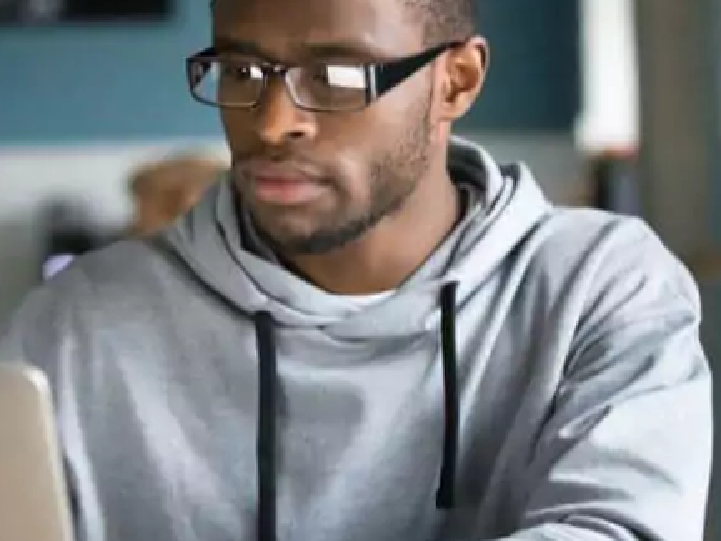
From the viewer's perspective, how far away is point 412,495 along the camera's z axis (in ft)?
4.87

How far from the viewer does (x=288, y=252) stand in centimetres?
153

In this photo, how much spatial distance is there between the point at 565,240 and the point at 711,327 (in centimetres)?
107

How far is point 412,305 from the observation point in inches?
59.5

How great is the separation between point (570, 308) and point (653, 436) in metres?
0.13

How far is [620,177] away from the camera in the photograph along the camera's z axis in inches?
160

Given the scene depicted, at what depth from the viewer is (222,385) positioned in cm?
152

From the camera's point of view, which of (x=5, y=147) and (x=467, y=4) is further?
(x=5, y=147)

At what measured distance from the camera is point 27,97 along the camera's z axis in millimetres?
4711

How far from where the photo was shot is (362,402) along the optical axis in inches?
58.9

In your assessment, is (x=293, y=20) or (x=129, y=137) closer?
(x=293, y=20)

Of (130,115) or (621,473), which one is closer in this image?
(621,473)

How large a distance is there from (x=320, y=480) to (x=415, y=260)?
0.64ft

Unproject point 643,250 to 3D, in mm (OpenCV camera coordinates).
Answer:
(219, -15, 1535)

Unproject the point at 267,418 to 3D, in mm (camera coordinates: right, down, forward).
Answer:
(-71, 113, 1499)

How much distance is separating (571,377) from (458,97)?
264mm

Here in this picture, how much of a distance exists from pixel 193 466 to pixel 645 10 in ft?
4.76

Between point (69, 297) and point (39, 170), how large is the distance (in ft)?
10.4

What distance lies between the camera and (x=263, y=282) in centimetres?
153

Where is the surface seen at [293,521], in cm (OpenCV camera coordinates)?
(-5, 19, 149)

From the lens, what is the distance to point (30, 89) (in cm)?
472
